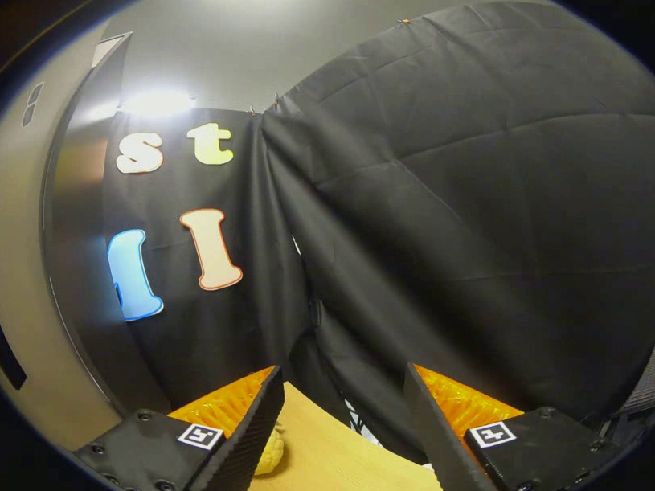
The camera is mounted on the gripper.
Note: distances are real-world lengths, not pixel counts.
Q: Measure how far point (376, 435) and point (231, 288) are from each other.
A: Approximately 88.1 centimeters.
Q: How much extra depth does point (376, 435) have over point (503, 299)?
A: Approximately 26.4 centimeters.
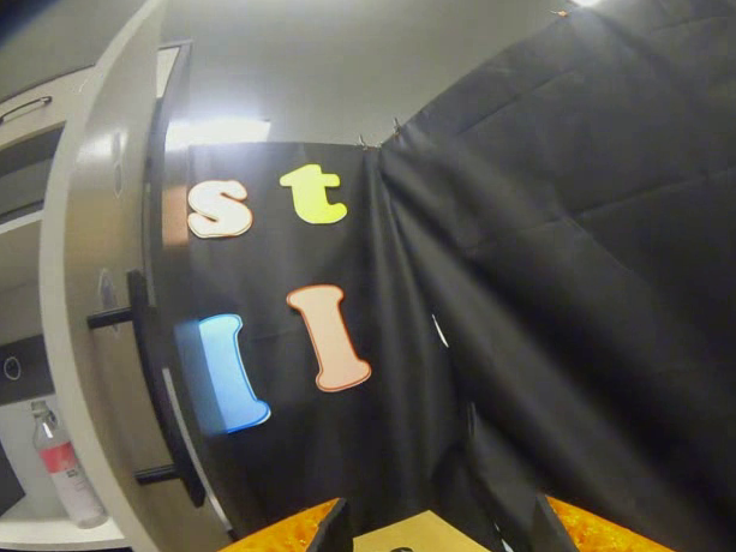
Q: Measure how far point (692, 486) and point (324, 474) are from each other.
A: Approximately 84.9 centimeters.
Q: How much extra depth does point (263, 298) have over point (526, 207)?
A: Approximately 13.8 centimeters.
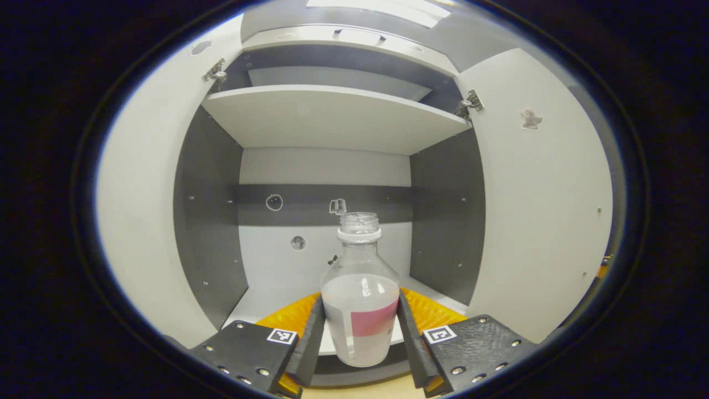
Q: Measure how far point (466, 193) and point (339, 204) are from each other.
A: Approximately 32.5 centimeters.
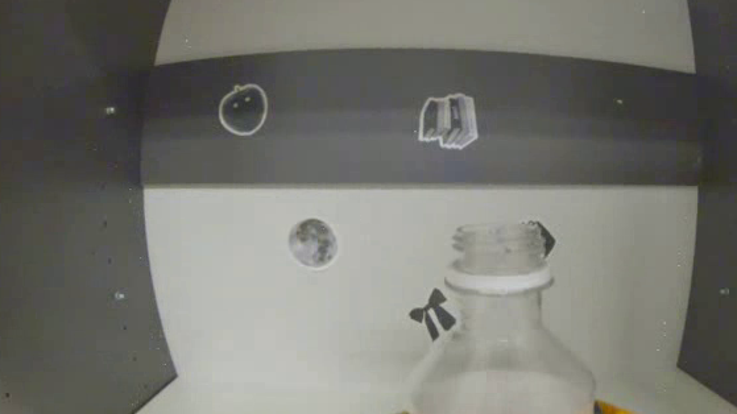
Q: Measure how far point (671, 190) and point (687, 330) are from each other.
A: Approximately 16.6 centimeters.
